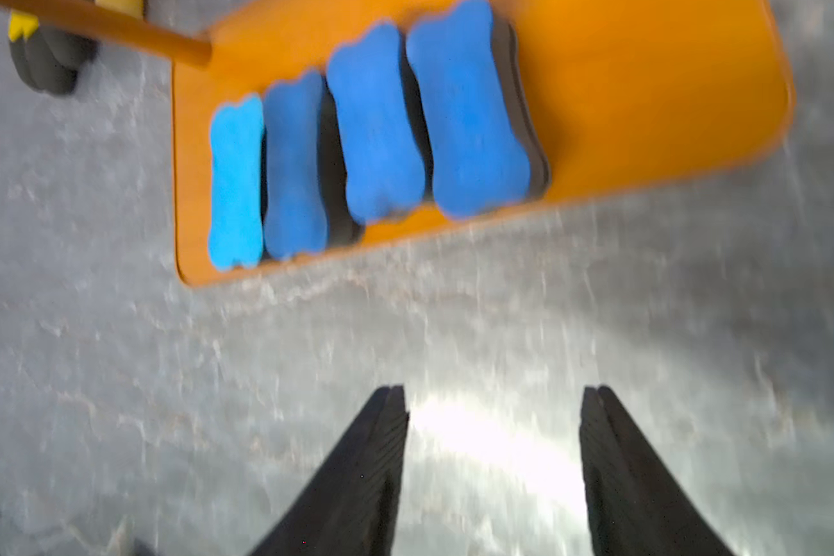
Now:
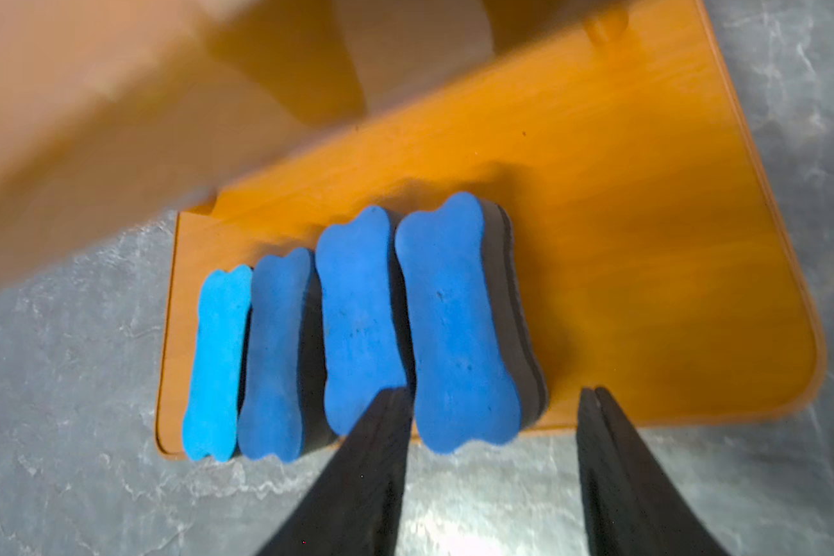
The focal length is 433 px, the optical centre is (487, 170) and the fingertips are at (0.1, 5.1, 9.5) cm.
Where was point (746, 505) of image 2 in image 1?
[726, 222]
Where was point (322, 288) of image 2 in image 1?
[336, 102]
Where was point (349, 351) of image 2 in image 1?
[366, 150]
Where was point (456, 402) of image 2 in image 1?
[471, 176]
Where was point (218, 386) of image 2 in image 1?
[239, 204]
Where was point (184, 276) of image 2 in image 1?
[187, 128]
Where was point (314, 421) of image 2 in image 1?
[337, 216]
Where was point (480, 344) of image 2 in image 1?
[492, 124]
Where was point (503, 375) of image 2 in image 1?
[515, 146]
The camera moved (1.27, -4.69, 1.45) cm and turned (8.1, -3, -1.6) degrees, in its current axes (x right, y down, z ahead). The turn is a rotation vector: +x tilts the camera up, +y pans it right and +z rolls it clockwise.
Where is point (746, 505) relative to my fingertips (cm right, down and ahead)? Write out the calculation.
Same point in image 1: (726, 222)
Lens distortion: small, but non-square pixels can throw off triangulation
Depth by eye ≈ 11.4 cm
Right of the camera ≈ 6.8 cm
Down from the camera ≈ 8.3 cm
From the fingertips = (right, down, depth) − fingertips = (6.8, 8.3, 11.4) − (0.1, 5.1, 9.5) = (6.7, 3.2, 1.9) cm
If I closed now, would that point be between the fingertips? no
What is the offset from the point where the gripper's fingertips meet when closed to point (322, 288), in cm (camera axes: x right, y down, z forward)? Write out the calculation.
Same point in image 1: (336, 102)
Lens distortion: small, but non-square pixels can throw off triangulation
Depth by eye ≈ 15.9 cm
Right of the camera ≈ -6.1 cm
Down from the camera ≈ 4.1 cm
From the fingertips = (right, down, depth) − fingertips = (-6.1, 4.1, 15.9) − (0.1, 5.1, 9.5) = (-6.2, -1.0, 6.4) cm
If I closed now, would that point be between the fingertips? no
